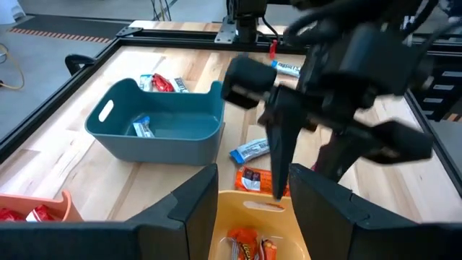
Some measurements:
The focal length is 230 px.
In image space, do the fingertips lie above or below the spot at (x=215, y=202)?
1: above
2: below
1
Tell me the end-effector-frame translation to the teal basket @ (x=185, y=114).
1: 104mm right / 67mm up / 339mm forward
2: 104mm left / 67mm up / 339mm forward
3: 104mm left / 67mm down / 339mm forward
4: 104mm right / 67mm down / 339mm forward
3
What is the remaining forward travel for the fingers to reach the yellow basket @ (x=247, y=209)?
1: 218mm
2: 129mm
2
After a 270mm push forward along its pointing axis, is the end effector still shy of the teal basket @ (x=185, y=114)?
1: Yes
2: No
1
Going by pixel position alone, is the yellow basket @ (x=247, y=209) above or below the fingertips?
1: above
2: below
2
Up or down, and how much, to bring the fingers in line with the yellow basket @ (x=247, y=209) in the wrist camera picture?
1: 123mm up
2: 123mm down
2
